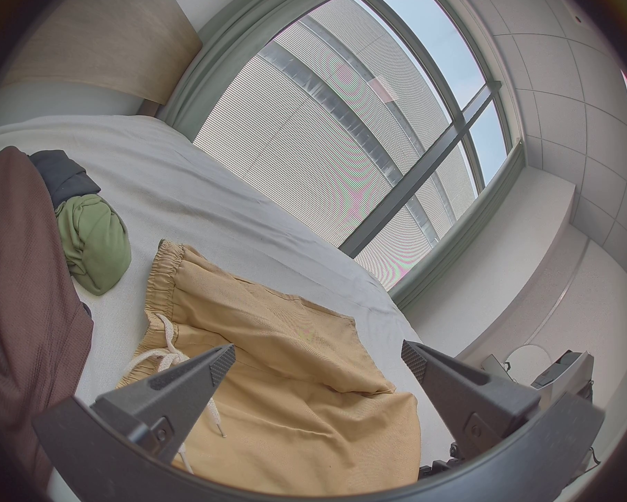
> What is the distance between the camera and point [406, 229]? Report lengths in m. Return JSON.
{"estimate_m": 1.47}
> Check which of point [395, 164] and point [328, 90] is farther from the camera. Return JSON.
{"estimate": "point [395, 164]"}
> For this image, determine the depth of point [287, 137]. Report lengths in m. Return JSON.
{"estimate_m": 0.99}
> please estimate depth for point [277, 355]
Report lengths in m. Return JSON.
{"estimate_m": 0.18}
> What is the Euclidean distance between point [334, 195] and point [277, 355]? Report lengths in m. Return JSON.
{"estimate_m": 1.23}
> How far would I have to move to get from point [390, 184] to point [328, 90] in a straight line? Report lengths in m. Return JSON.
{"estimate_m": 0.84}
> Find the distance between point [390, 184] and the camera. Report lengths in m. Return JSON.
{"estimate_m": 1.34}
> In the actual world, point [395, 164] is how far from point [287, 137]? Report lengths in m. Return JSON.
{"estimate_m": 0.84}
